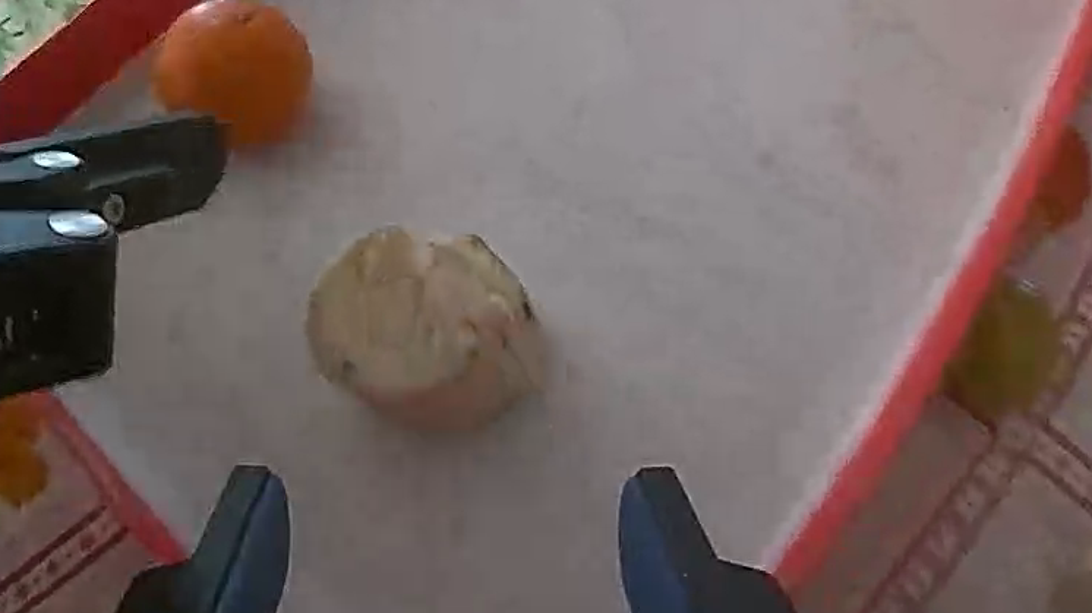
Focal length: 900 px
Assuming the lens faces north, is the pale round chunk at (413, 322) east or west of the orange at (233, 59)?
A. east B. west
A. east
Taking min over x of the image's centre point and the orange at (233, 59), which would be picked, the object or the centre?
A. the centre B. the object
B. the object
